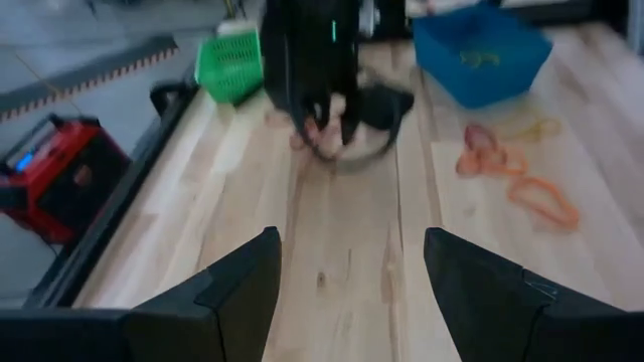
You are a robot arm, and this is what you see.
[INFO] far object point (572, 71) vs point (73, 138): point (73, 138)
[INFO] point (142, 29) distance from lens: 316.7 centimeters
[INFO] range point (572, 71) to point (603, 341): 58.2 centimeters
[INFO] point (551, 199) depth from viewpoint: 35.1 centimeters
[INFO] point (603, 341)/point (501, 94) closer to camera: point (603, 341)
